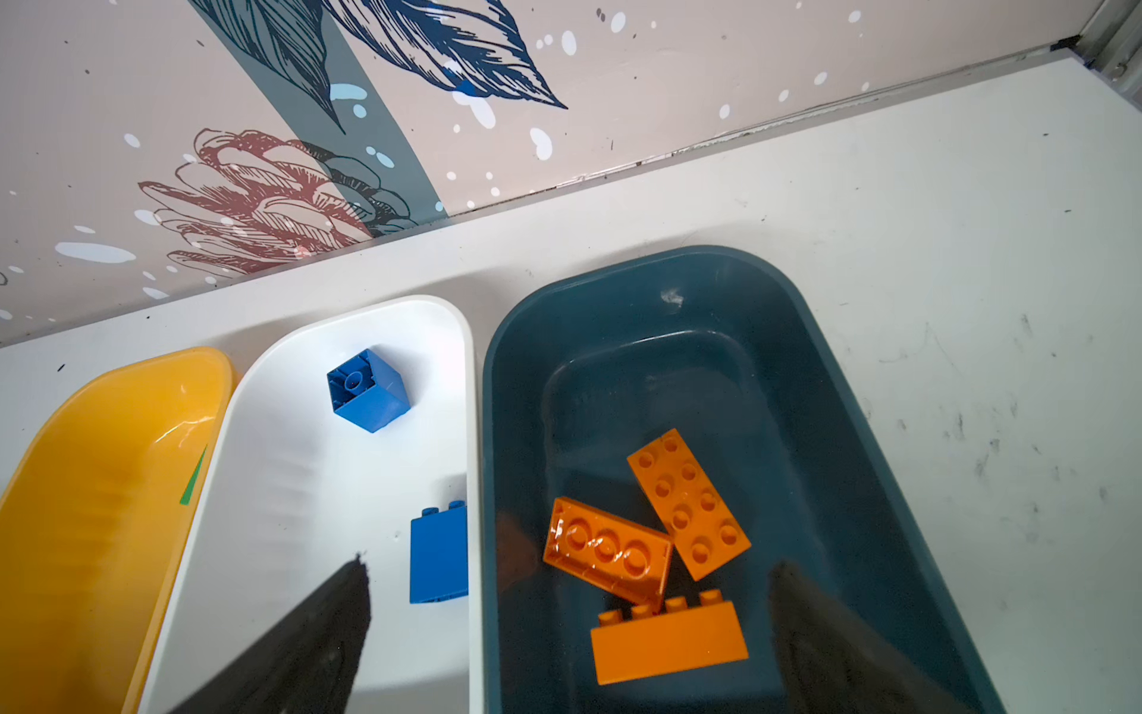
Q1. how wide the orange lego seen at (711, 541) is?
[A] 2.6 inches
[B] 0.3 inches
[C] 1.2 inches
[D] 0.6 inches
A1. [C] 1.2 inches

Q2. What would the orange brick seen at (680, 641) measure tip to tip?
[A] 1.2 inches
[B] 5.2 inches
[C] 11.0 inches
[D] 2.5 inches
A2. [D] 2.5 inches

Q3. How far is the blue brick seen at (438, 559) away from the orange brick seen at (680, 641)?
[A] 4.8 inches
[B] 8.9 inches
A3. [A] 4.8 inches

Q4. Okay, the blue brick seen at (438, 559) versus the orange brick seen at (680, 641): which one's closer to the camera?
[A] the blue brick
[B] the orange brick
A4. [B] the orange brick

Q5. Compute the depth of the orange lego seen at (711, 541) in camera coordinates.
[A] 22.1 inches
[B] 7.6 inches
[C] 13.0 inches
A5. [B] 7.6 inches

